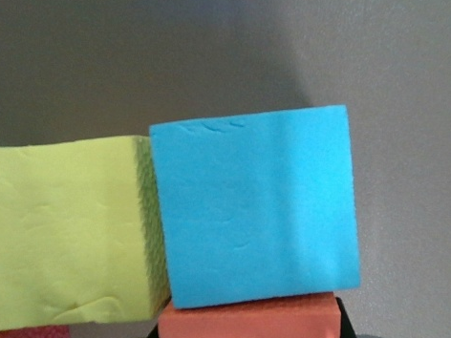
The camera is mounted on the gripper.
### Is the light blue block at (255, 186) too wide for the jaws at an opening of 140 millimeters? Write 1 for yes and 0 for no.
0

### Is the light blue block at (255, 186) found to the left or right of the yellow block at (68, 238) in this wrist-cam image?
right

### Looking at the picture, is the yellow block at (68, 238) down or up from the light blue block at (255, 186)? Just say which.
down

